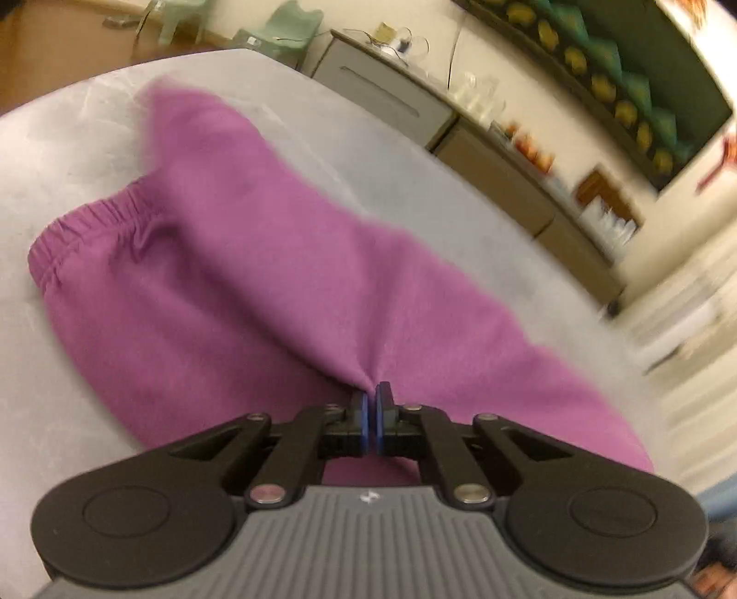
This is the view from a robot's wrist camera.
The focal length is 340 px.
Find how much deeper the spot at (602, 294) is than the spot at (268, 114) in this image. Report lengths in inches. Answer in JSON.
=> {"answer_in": 44}
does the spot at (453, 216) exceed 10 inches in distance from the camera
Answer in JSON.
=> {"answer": true}
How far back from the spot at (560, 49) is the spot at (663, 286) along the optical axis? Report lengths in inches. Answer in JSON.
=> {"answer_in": 17}
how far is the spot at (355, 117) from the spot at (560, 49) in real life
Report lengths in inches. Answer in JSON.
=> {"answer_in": 52}
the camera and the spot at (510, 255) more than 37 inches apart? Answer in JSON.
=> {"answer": false}
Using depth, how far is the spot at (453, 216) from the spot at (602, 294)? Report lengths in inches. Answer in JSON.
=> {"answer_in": 58}
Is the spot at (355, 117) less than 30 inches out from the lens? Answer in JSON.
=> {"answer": true}
